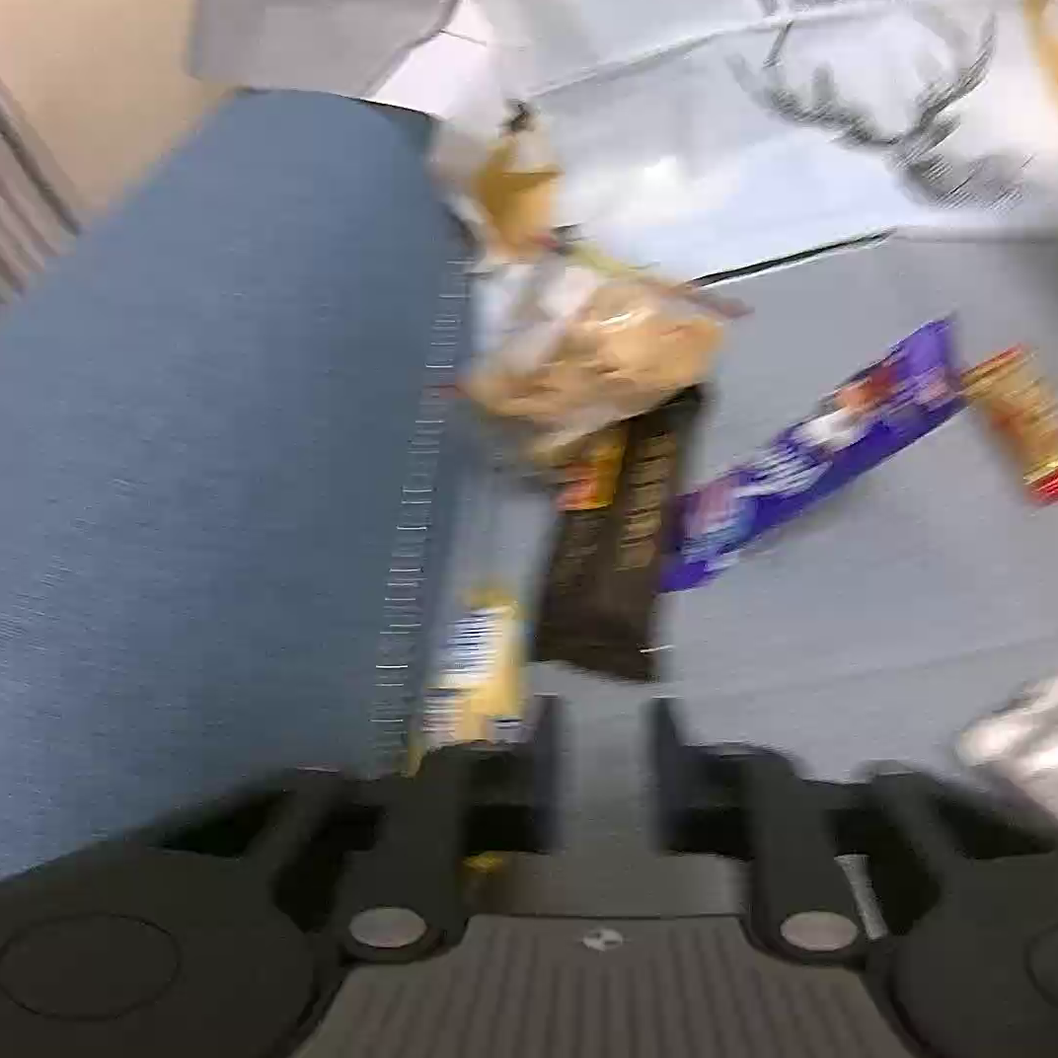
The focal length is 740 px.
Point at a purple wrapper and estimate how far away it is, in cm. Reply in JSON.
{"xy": [911, 392], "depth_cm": 18.3}
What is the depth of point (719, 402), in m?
0.286
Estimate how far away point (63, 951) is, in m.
0.043
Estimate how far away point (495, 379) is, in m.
0.259
